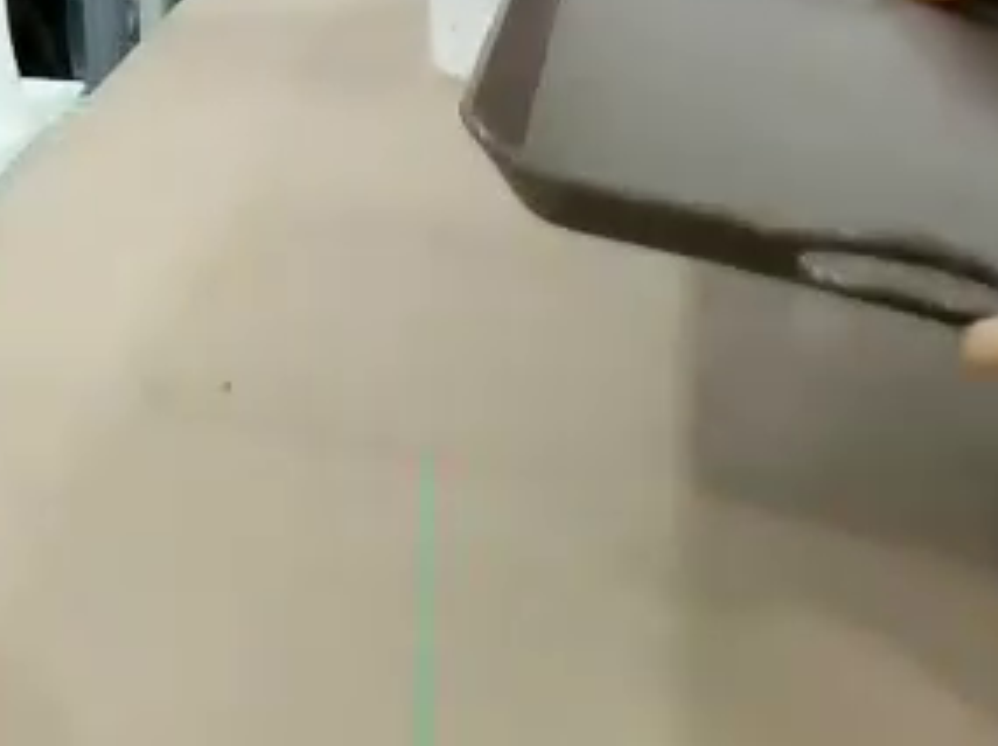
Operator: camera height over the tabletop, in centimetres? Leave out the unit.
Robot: 35.0
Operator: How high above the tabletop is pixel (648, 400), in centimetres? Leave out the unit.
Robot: 0.0
